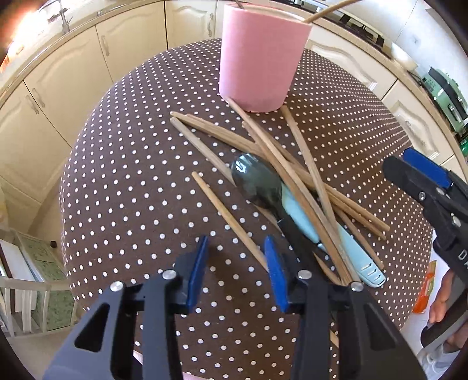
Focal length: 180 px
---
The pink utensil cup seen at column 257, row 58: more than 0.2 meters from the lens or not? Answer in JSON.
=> {"answer": false}
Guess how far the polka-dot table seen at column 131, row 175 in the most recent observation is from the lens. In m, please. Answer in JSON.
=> {"answer_m": 0.137}
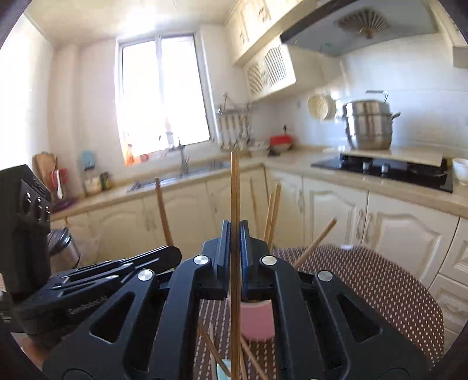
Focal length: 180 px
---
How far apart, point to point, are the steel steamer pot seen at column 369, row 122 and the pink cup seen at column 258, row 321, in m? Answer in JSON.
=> {"answer_m": 0.884}
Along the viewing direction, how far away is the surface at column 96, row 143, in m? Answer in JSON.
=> {"answer_m": 1.280}
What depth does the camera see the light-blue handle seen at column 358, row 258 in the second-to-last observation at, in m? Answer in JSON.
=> {"answer_m": 0.126}
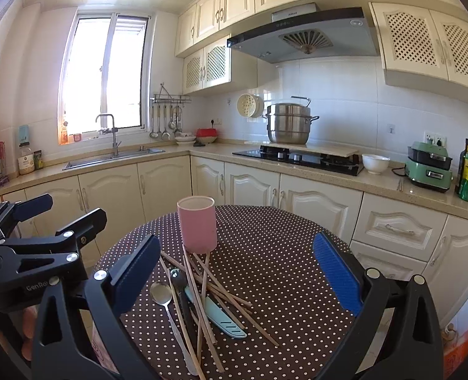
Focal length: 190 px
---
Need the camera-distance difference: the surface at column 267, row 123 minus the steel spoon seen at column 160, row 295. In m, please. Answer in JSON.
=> {"answer_m": 0.863}
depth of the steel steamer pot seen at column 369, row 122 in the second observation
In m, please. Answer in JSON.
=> {"answer_m": 0.648}
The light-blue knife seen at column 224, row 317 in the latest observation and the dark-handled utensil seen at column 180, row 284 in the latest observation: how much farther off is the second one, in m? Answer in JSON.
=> {"answer_m": 0.056}
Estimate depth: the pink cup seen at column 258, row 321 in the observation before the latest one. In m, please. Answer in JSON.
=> {"answer_m": 0.182}
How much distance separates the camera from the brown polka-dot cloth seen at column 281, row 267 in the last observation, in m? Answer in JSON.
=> {"answer_m": 0.351}
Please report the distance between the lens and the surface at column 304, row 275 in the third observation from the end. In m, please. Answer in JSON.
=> {"answer_m": 0.074}
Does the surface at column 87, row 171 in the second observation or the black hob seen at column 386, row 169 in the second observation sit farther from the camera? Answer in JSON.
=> {"answer": "surface at column 87, row 171 in the second observation"}
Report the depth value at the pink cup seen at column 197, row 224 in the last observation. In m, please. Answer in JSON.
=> {"answer_m": 0.380}
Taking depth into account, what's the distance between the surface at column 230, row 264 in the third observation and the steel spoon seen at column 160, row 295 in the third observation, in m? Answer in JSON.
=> {"answer_m": 0.154}
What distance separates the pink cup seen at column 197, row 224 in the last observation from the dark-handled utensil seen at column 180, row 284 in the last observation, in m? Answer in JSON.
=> {"answer_m": 0.128}
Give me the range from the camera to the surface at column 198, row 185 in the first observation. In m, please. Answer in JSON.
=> {"answer_m": 0.141}
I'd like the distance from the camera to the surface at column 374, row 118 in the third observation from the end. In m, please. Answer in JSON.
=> {"answer_m": 0.222}
